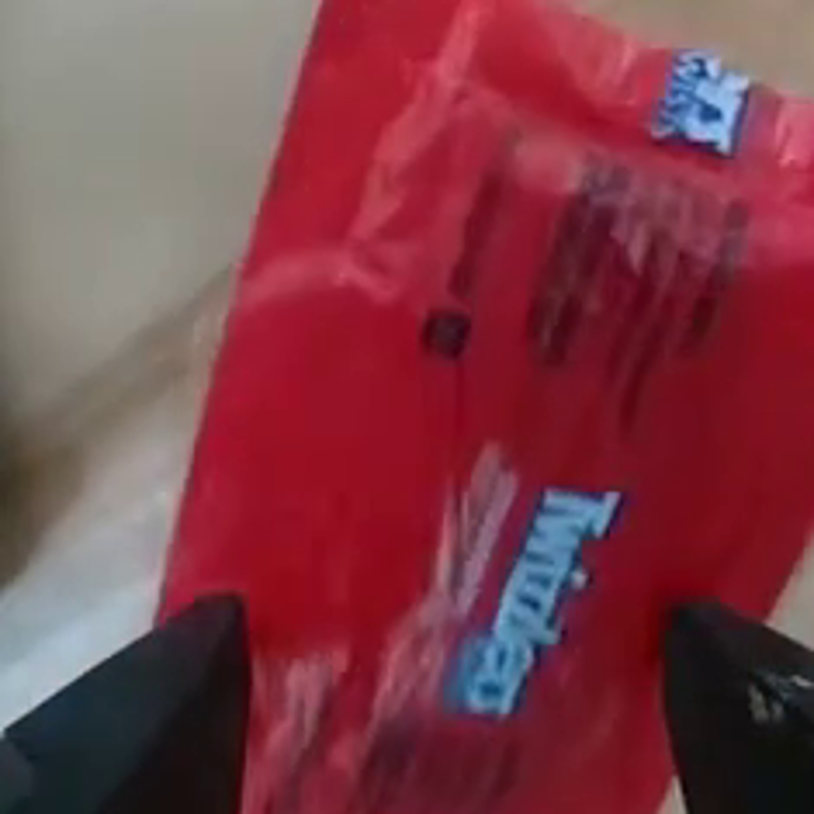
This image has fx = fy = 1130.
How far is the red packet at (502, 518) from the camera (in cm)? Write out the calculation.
Actual size ≈ 5.7 cm
Edge pixels: (206, 414), (768, 613)
Apparent size = √((768 − 206)² + (613 − 414)²) = 596 px
Depth = focal length × actual size ÷ apparent size = 1130 × 5.7 ÷ 596 = 10.8 cm
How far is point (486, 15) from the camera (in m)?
0.090
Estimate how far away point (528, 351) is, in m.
0.098
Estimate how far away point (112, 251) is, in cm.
10.4
